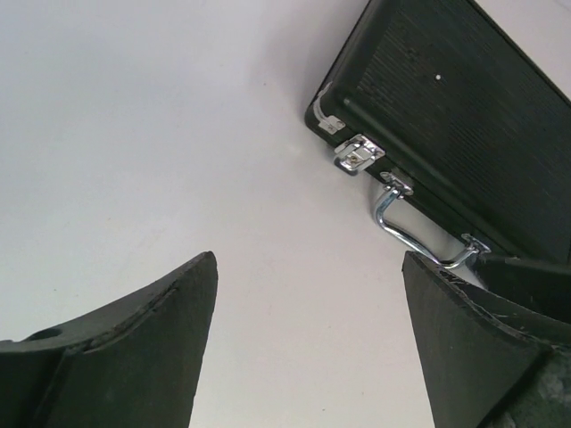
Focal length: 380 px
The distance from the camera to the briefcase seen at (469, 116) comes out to 33.4 cm.
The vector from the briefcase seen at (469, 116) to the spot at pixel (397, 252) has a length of 14.0 cm.
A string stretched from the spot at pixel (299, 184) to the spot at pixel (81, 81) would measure 17.3 cm.
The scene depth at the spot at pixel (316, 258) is 31.8 cm.
